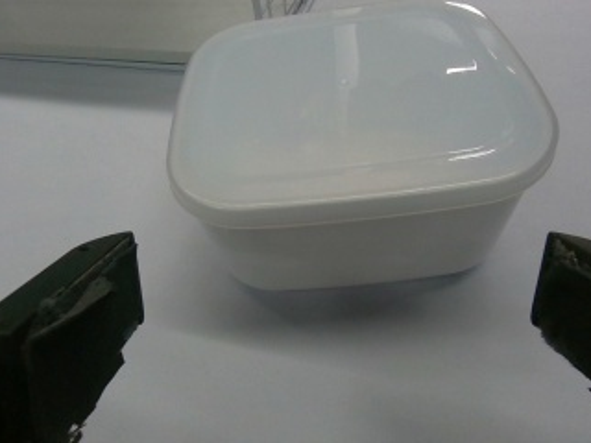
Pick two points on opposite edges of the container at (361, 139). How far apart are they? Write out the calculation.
True size ≈ 12.4 cm
Edges: (168, 169), (554, 121)
Size in the image = √((554 - 168)² + (169 - 121)²) = 389 px
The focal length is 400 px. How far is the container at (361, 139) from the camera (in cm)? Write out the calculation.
Distance from the camera = focal length × true size / size in the image = 400 × 12.4 / 389 = 12.8 cm
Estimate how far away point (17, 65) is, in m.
0.318
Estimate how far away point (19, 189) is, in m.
0.233
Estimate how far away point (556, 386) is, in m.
0.138
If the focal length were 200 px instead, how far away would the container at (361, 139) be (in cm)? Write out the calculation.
Distance from the camera = focal length × true size / size in the image = 200 × 12.4 / 389 = 6.4 cm
